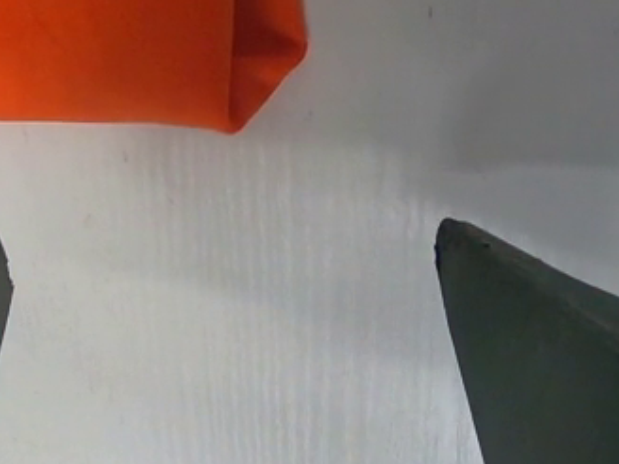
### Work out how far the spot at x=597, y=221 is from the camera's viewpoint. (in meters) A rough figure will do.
0.16 meters

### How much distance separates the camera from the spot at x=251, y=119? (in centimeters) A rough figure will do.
18 centimeters

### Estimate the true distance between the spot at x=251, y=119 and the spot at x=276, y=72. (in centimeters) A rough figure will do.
2 centimeters

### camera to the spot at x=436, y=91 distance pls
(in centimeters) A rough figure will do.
16 centimeters

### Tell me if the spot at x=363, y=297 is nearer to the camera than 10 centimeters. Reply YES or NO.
NO

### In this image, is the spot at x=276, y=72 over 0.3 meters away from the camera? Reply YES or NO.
NO

